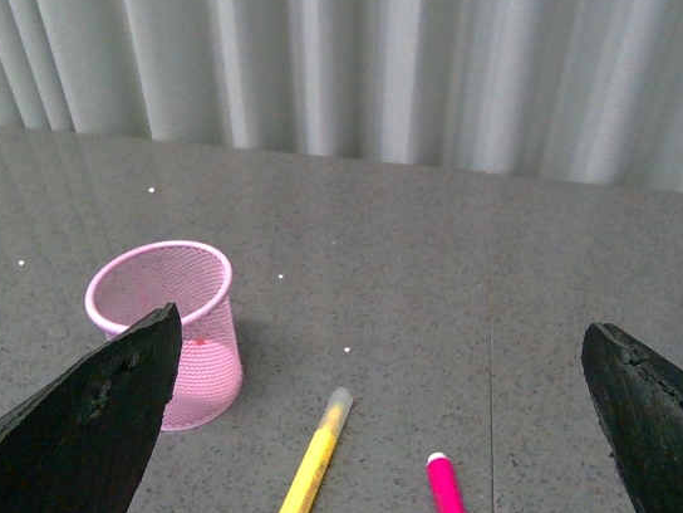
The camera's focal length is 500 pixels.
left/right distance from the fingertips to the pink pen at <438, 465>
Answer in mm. Right: 50 mm.
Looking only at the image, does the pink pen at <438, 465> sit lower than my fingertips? Yes.
